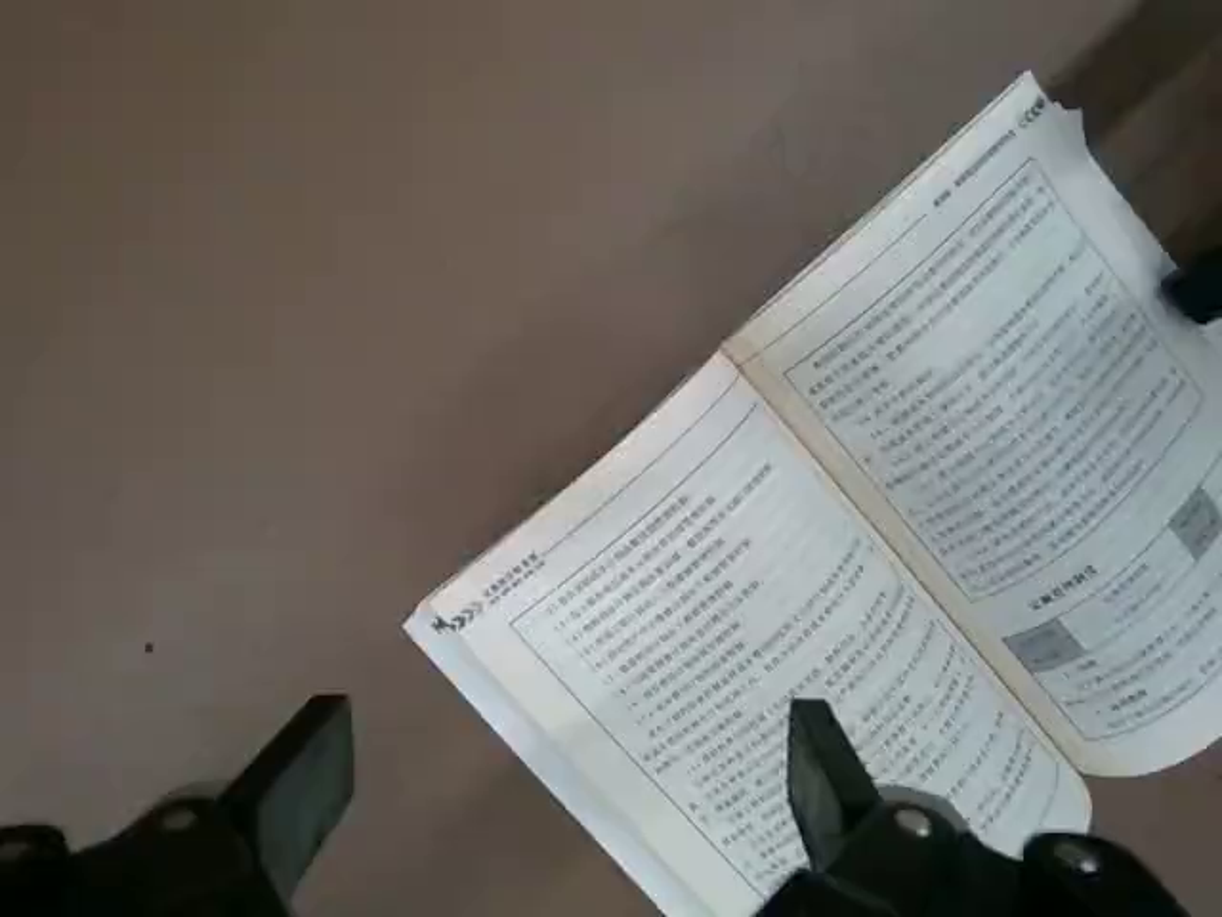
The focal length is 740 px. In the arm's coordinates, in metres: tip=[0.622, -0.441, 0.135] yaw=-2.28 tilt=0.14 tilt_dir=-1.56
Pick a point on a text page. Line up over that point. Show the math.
Text page: pixel (701, 583)
Going straight down, the gripper lands at: (564, 606)
Offset right in the picture ≈ 0.047 m
Offset up in the picture ≈ 0.008 m
Picture right, in the arm's axes = (cos(yaw), sin(yaw)) = (cos(-2.28), sin(-2.28)) = (-0.651, -0.759)
Picture up, in the arm's axes = (-sin(yaw), cos(yaw)) = (0.759, -0.651)
Move = offset right × picture right + offset up × picture up = 0.047 × (-0.651, -0.759) + 0.008 × (0.759, -0.651) = (-0.025, -0.041) m
Goal = tip + move = (0.622, -0.441) + (-0.025, -0.041) = (0.597, -0.482) m
Distance to move = √((-0.025)² + (-0.041)²) = 0.048 m
Lined up to begin with (within 0.02 m)? 0.048 ≥ 0.02, so no
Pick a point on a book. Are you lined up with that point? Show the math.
Book: pixel (923, 507)
Going straight down, the gripper lands at: (564, 606)
Offset right in the picture ≈ 0.134 m
Offset up in the picture ≈ 0.032 m
Picture right, in the arm's axes = (cos(yaw), sin(yaw)) = (cos(-2.28), sin(-2.28)) = (-0.651, -0.759)
Picture up, in the arm's axes = (-sin(yaw), cos(yaw)) = (0.759, -0.651)
Move = offset right × picture right + offset up × picture up = 0.134 × (-0.651, -0.759) + 0.032 × (0.759, -0.651) = (-0.063, -0.123) m
Goal = tip + move = (0.622, -0.441) + (-0.063, -0.123) = (0.559, -0.564) m
Distance to move = √((-0.063)² + (-0.123)²) = 0.138 m
Lined up (within 0.02 m)? 0.138 ≥ 0.02, so no
